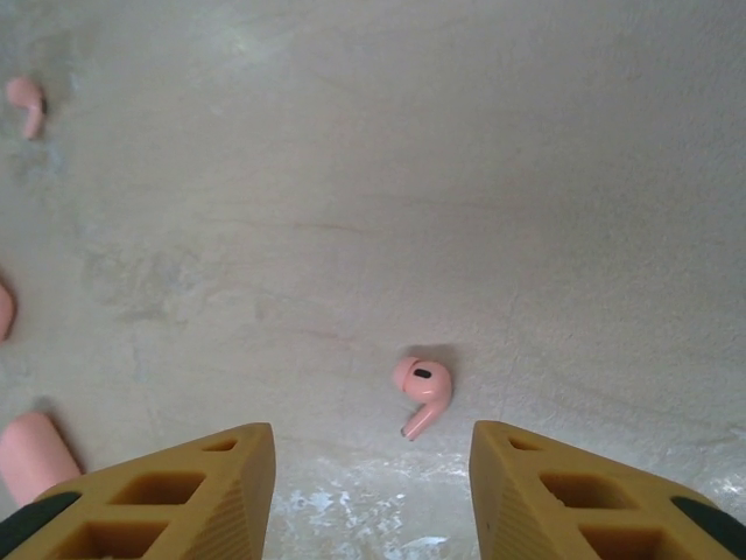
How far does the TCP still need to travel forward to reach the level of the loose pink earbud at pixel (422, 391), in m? 0.055 m
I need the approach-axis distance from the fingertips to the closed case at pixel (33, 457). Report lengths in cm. 11.1 cm
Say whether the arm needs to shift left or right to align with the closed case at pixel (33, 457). Left
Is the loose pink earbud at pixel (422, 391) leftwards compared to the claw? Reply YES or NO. NO
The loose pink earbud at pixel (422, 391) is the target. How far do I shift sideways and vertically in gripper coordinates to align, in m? 0.017 m right, 0.033 m down
